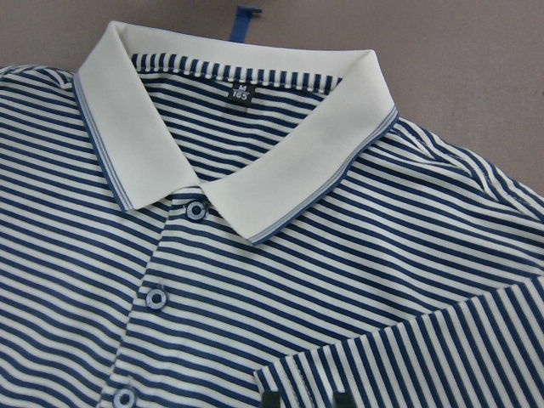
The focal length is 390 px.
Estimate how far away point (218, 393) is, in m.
0.190
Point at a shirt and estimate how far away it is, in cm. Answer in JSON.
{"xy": [233, 233], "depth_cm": 21.3}
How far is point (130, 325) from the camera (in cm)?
20.0
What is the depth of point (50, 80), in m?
0.243
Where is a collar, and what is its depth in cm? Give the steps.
Location: (259, 197)
Edges: (85, 121), (360, 152)
Size in pixels = sqrt((360 - 85)^2 + (152 - 121)^2) = 277 px
Real size: about 16.0 cm
Depth = focal length * real size / size in pixels = 390 * 16.0 / 277 = 22.5 cm
